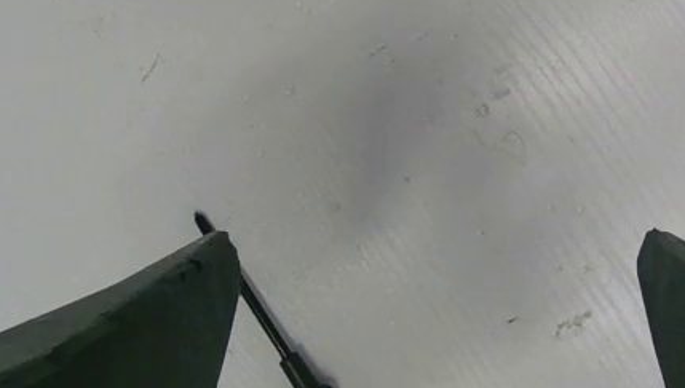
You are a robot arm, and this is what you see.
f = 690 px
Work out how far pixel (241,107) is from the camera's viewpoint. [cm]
28.1
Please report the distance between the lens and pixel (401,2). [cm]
26.3
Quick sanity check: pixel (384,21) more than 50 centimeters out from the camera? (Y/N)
N.
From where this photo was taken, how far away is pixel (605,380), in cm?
27.2
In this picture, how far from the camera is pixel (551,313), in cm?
27.2
